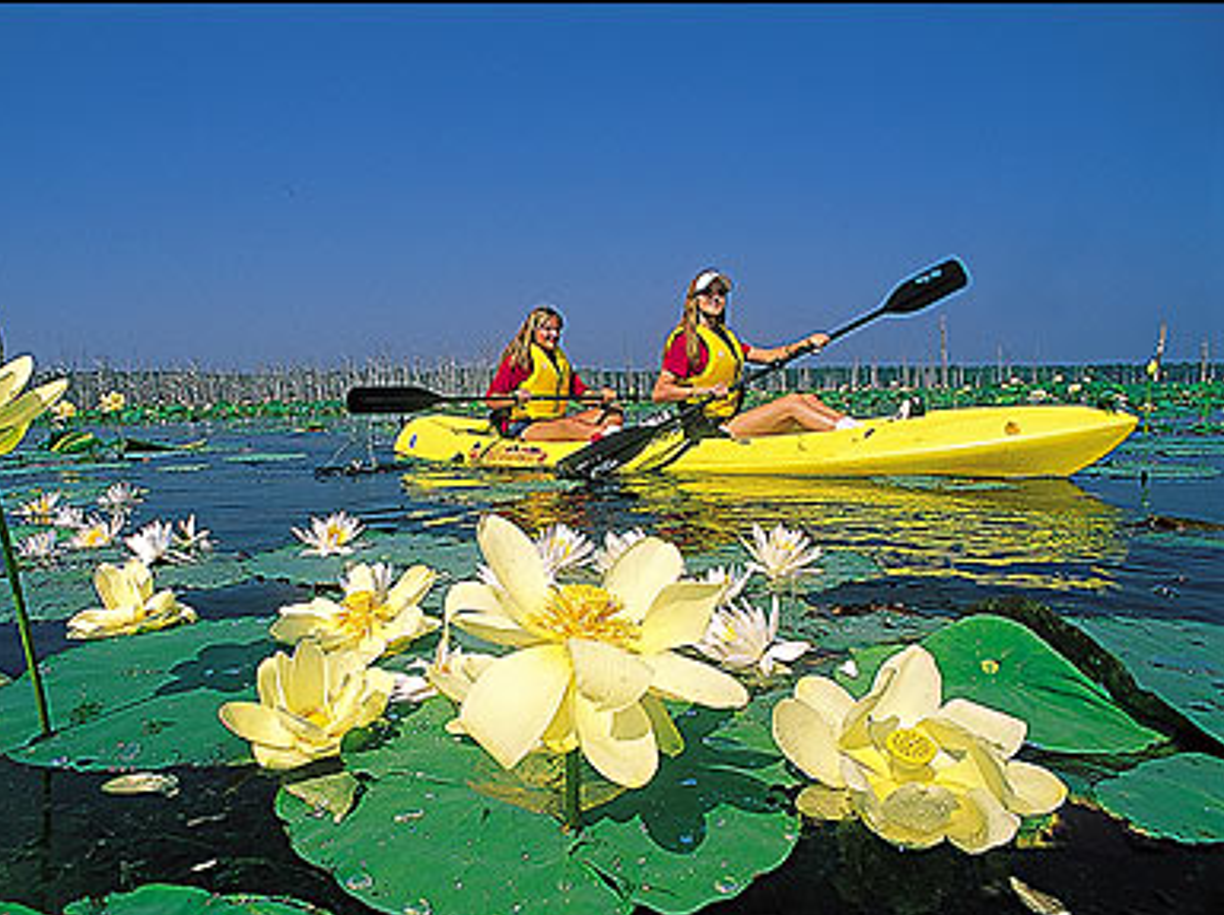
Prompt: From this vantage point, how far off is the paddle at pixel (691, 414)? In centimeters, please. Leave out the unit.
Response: 473

